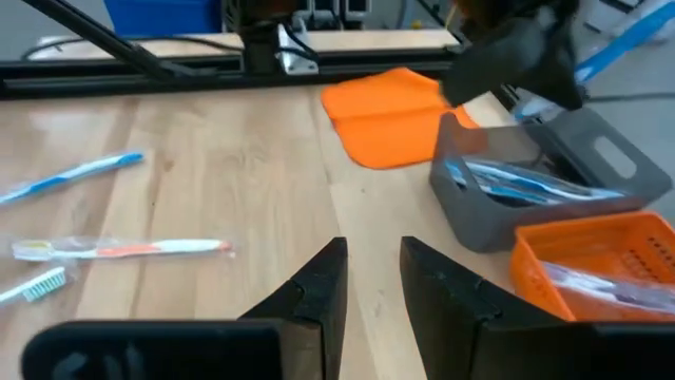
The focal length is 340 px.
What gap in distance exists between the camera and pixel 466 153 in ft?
1.325

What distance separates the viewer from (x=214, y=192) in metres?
0.376

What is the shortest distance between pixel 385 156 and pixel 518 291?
0.684 feet

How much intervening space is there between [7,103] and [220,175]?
0.324 metres

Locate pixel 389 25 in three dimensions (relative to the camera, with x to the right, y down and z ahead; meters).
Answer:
(0.401, -1.310, 2.685)

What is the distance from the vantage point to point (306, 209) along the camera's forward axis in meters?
0.369

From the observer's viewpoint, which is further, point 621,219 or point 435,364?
point 621,219

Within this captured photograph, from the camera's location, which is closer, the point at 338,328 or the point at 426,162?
the point at 338,328

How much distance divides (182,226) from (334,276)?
0.311 m

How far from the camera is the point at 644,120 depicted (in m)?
2.064

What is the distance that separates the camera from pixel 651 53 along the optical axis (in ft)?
8.858

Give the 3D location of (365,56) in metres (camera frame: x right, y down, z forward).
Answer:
(0.044, -0.224, 0.565)

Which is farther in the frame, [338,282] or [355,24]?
[355,24]

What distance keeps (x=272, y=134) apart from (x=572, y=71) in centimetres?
32.7

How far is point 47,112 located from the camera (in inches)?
17.49

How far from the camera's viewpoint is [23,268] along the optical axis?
301 mm

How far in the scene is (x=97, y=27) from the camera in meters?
0.417

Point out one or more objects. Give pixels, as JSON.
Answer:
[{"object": "grey bin", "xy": [527, 201]}]
